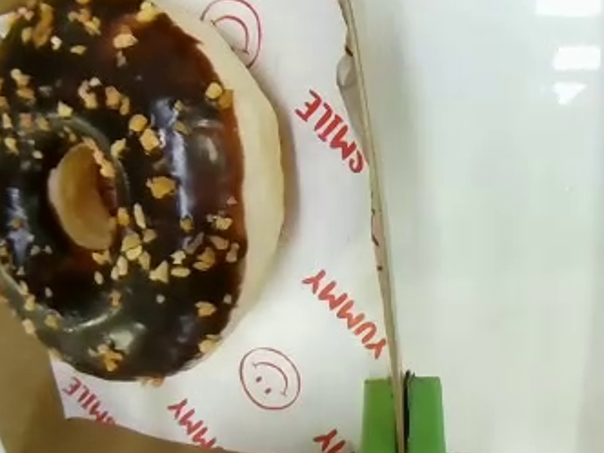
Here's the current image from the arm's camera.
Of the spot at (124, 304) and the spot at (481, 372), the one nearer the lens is the spot at (124, 304).
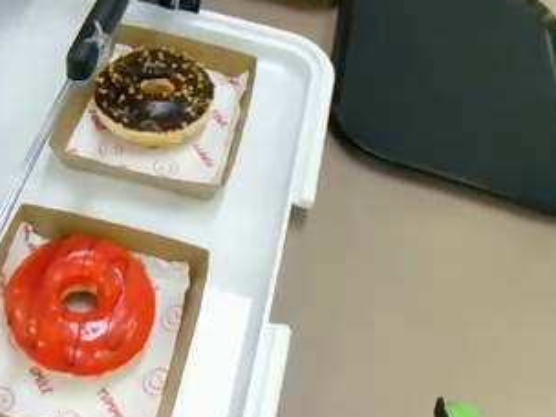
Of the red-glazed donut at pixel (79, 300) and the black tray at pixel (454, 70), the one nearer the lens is the red-glazed donut.
